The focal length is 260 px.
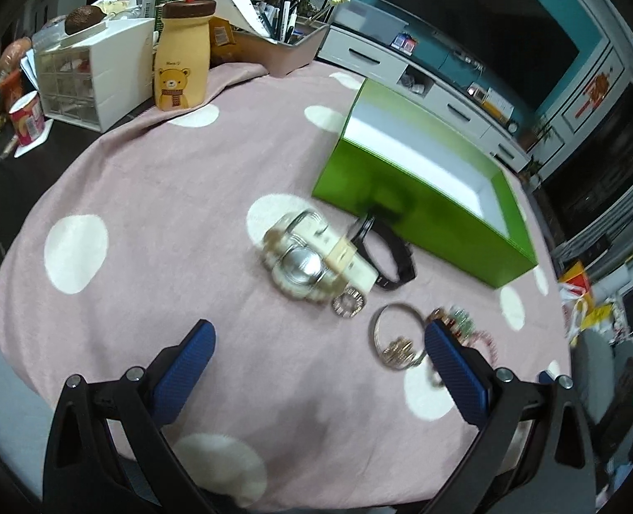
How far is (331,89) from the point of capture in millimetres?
388

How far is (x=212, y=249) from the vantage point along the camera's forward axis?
0.595 ft

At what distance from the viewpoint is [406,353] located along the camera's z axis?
0.638 feet

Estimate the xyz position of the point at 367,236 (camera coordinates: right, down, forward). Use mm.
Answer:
(49, -20, 241)

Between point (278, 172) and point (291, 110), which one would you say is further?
point (291, 110)

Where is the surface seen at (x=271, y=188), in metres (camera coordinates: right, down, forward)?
(-0.042, -0.064, 0.230)

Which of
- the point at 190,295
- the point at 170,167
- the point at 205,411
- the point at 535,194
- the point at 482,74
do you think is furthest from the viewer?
the point at 535,194

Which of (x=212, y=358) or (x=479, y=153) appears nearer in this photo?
(x=212, y=358)

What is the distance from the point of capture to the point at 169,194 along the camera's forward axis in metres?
0.188

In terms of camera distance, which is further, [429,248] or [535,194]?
[535,194]

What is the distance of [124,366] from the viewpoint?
0.119m

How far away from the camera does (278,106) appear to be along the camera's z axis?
30.3 cm

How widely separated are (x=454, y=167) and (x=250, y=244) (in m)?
0.359

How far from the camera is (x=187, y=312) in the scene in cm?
15.4

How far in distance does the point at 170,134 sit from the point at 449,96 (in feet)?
6.441

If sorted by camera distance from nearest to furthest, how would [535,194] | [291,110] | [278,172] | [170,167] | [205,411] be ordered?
[205,411] < [170,167] < [278,172] < [291,110] < [535,194]

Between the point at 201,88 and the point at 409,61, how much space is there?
1.739 metres

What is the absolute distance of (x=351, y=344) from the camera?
0.605 feet

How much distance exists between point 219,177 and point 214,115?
0.108 metres

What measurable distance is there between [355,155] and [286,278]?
0.110 meters

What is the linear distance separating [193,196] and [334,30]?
5.859 feet

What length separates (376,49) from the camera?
1.267 m

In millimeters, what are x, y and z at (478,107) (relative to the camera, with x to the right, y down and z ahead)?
(1246, -1138, 1404)
